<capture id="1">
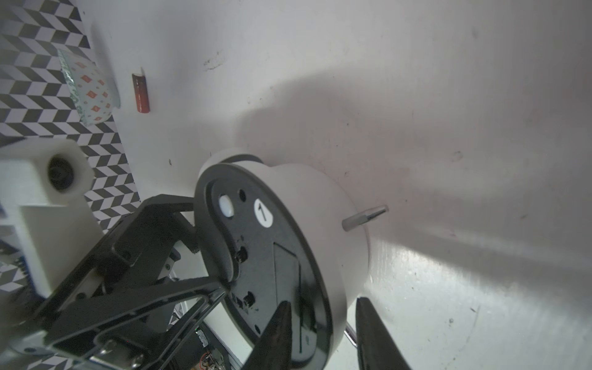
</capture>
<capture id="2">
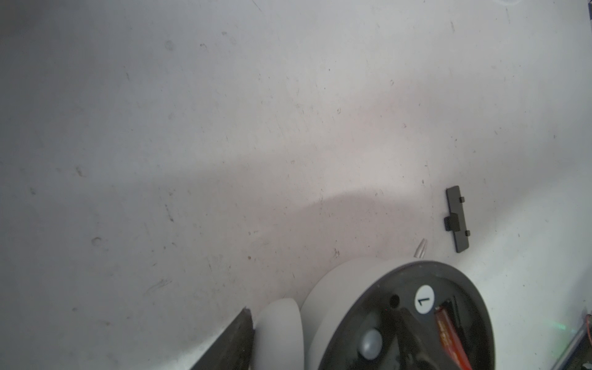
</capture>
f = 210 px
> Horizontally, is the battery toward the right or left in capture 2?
right
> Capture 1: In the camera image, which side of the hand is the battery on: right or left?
left
